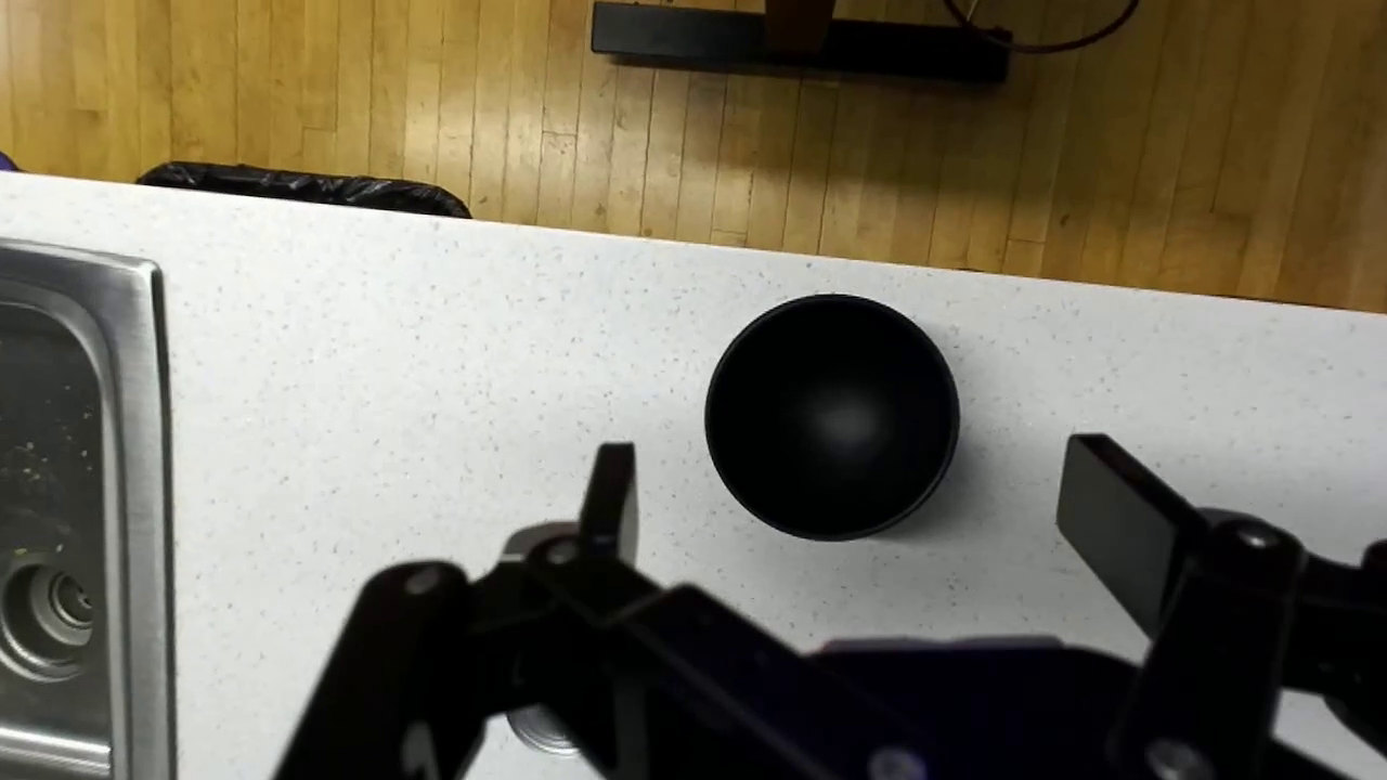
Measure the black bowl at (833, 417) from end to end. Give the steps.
Physical span ≈ 12.3 cm
Edge pixels: (743, 506), (920, 329)
Span in the image = √((920 − 743)² + (506 − 329)²) = 250 px
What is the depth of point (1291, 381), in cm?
42.3
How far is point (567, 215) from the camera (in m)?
1.326
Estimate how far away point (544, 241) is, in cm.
44.7
